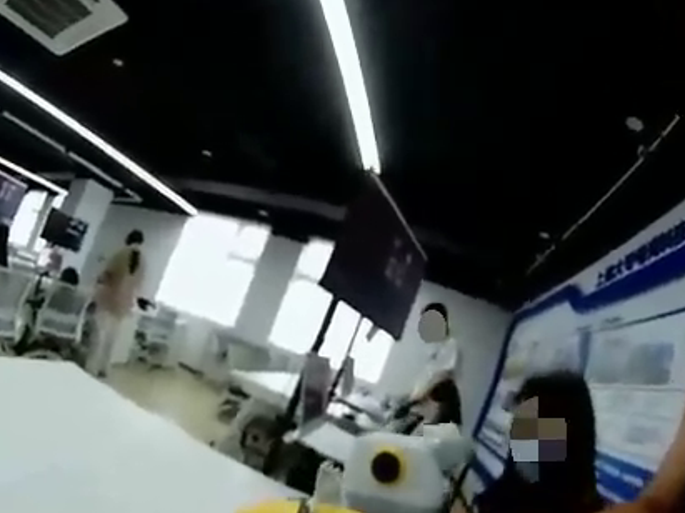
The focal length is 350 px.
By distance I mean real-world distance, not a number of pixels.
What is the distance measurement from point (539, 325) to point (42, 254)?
16.412 feet

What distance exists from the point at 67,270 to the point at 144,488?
2.72 metres

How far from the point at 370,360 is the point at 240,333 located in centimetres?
182.4

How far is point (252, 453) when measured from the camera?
6.741 feet

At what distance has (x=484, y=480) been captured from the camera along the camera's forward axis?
2582mm

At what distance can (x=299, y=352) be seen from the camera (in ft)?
14.84

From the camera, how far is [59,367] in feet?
2.76

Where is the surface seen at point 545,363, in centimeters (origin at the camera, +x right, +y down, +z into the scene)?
(178.6, 81.7, 259.1)

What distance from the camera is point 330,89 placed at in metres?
2.56

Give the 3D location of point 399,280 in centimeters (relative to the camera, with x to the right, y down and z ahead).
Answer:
(19.6, 8.0, 121.4)

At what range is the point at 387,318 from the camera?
1.21 m

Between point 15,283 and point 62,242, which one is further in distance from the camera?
point 62,242

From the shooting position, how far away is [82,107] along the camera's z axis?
3.04 meters

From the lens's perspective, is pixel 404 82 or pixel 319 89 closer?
pixel 404 82

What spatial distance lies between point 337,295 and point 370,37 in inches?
70.72

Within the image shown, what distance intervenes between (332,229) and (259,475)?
13.556ft

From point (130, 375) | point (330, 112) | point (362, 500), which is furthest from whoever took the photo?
point (130, 375)

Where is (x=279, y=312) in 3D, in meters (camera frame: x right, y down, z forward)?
(-0.868, 0.761, 4.752)

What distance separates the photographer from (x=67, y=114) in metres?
2.75

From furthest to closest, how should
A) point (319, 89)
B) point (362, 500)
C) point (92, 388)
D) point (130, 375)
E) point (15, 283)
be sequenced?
point (130, 375) > point (319, 89) > point (15, 283) > point (92, 388) > point (362, 500)

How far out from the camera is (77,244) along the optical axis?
2.88 metres

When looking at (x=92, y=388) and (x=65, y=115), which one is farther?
(x=65, y=115)

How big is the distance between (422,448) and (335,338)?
14.059ft
